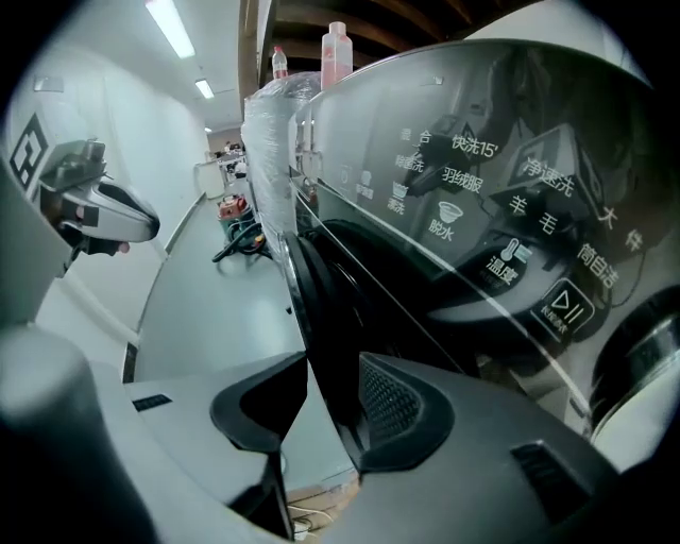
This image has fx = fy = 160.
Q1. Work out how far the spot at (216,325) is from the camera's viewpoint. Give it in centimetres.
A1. 82.2 cm

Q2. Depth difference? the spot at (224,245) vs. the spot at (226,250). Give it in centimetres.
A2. 31.0 cm

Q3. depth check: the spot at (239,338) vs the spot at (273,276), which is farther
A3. The spot at (273,276)

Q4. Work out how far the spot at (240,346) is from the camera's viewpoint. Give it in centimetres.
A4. 75.0 cm

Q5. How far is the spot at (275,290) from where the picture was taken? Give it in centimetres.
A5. 103.2 cm

